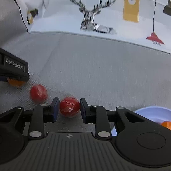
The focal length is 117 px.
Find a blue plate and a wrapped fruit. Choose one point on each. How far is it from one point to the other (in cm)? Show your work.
Blue plate: pixel (147, 112), depth ≈ 15.0 cm
Wrapped fruit: pixel (69, 106), depth ≈ 13.2 cm
Offset in the image plane ≈ 12.8 cm
Depth offset = 15.0 − 13.2 = 1.8 cm
Total distance = √(offset in the image plane² + depth offset²) = √(12.8² + 1.8²) = 12.9 cm
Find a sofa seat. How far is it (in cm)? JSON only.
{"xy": [102, 70], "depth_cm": 24.2}
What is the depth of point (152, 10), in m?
0.31
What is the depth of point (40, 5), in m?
0.38
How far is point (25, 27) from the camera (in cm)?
35.2
